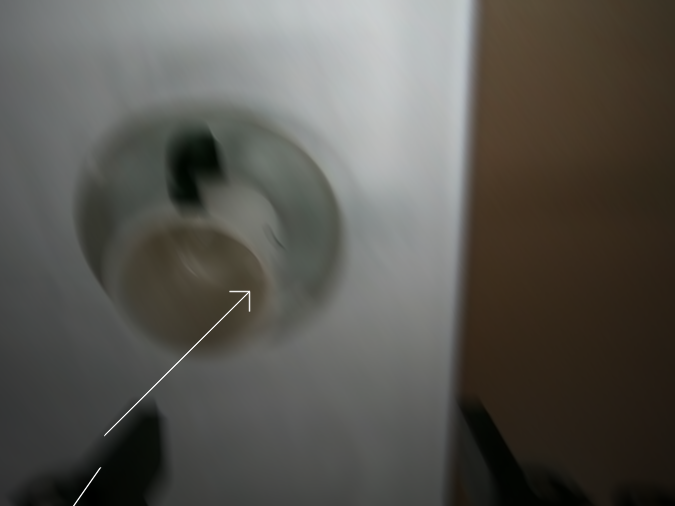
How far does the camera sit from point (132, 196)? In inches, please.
13.5
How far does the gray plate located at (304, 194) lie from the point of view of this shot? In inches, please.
13.5
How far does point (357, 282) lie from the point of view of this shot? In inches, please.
15.0
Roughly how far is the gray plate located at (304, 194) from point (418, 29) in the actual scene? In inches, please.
5.1
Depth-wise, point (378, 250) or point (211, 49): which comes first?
point (211, 49)
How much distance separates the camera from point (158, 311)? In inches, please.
12.8
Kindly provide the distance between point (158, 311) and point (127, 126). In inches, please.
4.9
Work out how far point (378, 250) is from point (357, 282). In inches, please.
1.2
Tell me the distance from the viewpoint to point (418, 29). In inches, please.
11.9
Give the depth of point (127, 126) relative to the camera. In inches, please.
13.0
